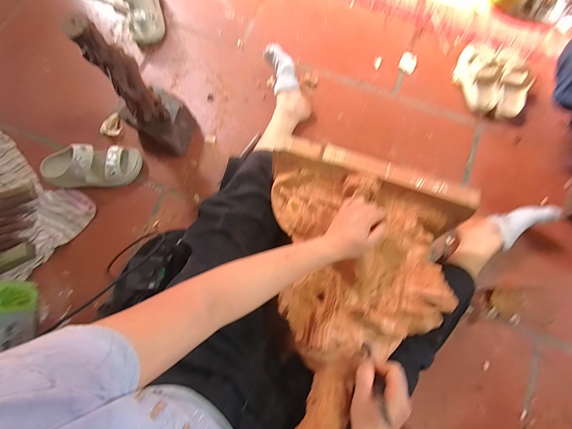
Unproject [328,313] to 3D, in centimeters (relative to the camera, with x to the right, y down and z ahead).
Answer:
(7.8, 18.1, 49.8)

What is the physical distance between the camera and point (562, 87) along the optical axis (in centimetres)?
62.6

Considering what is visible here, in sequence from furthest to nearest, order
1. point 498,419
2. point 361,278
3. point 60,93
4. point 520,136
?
point 60,93, point 520,136, point 498,419, point 361,278

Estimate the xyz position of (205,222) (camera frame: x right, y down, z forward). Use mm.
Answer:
(-170, 16, 572)

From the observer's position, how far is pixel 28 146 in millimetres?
757

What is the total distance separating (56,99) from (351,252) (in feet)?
4.291

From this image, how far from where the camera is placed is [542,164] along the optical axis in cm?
77.2

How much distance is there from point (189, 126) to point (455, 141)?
0.761 metres

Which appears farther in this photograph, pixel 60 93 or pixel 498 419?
pixel 60 93

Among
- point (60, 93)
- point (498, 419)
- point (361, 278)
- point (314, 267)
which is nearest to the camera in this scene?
point (314, 267)

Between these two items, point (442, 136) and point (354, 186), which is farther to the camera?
point (442, 136)

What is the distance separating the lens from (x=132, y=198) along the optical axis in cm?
75.8

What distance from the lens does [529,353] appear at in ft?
2.107

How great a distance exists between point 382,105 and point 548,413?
2.828 ft

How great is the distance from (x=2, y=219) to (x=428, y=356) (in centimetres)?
108.6

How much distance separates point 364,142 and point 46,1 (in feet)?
3.997

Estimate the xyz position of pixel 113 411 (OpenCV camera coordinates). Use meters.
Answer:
(-0.126, 0.144, 0.199)

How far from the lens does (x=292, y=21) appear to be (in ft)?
2.922

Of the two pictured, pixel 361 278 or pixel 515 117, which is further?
pixel 515 117

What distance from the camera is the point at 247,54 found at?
0.872 m

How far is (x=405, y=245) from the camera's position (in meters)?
0.526

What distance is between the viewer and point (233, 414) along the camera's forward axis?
37.8 cm

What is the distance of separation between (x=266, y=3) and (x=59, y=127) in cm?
97.1
